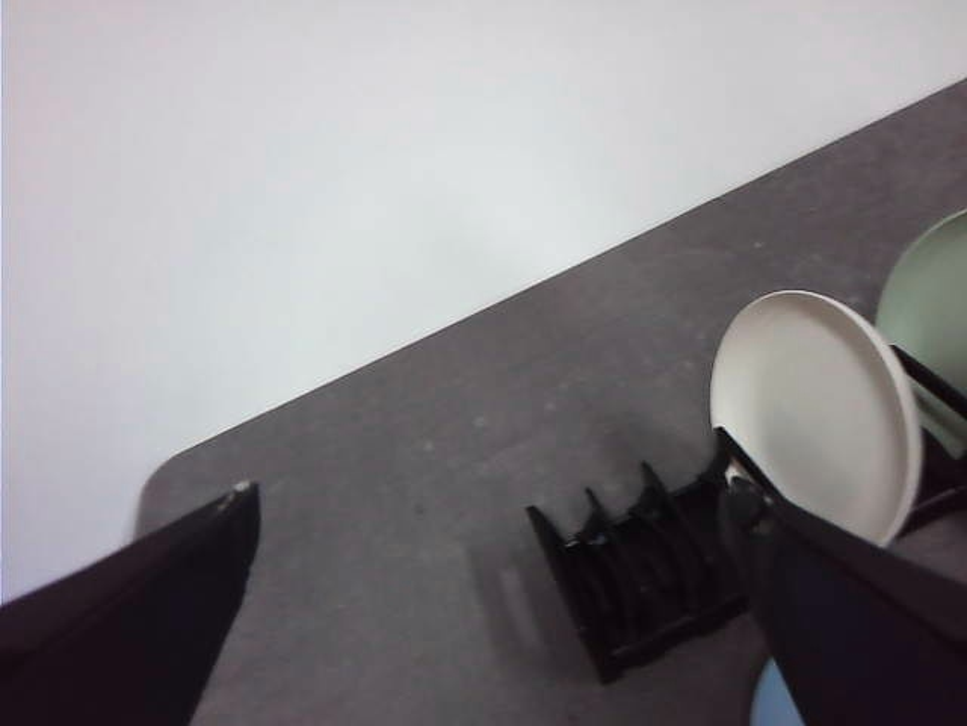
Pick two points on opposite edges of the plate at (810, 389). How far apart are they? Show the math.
Physical size ≈ 18.8 cm
Edge pixels: (735, 318), (913, 496)
Size in the image = √((913 - 735)² + (496 - 318)²) = 252 px
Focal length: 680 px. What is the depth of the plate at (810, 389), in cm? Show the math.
Distance = focal length × physical size / size in the image = 680 × 18.8 / 252 = 50.7 cm
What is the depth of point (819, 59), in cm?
87.0
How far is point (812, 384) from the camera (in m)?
0.521
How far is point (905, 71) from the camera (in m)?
0.919
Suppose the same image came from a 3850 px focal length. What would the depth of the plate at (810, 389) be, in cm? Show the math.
Distance = focal length × physical size / size in the image = 3850 × 18.8 / 252 = 287.2 cm
